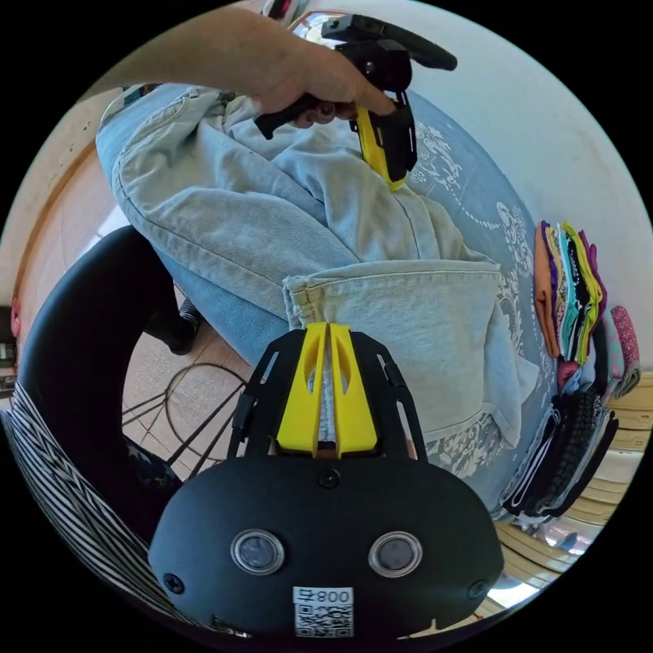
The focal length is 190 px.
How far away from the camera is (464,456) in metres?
0.358

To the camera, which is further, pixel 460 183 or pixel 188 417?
pixel 188 417

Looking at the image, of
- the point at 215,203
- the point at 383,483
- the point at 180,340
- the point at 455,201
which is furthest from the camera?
the point at 180,340

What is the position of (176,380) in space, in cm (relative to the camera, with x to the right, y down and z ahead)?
(-90.2, 29.0, 89.6)

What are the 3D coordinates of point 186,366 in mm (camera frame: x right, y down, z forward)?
(-834, 208, 927)

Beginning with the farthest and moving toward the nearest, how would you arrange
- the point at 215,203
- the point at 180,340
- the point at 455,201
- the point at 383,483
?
the point at 180,340
the point at 455,201
the point at 215,203
the point at 383,483

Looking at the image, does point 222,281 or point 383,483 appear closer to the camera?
point 383,483

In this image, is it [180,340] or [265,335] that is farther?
[180,340]

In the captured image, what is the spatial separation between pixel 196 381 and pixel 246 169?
3.605ft

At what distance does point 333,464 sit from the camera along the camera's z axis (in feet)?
0.162

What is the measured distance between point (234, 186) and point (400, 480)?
1.314ft

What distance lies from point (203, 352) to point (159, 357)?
0.312 metres

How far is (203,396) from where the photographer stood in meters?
0.940

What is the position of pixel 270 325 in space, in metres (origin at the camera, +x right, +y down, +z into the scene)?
(-0.086, -0.009, 0.271)

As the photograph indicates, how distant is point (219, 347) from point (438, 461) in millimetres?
1130

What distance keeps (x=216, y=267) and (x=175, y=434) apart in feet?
4.052

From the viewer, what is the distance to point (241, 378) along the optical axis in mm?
1009

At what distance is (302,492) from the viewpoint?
0.138 ft

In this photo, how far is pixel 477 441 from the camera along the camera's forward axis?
372 mm

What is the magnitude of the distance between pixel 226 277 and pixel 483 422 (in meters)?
0.665

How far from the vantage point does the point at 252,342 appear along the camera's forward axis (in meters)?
0.278

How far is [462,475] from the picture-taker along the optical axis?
360 mm

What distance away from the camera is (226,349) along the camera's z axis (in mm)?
1012
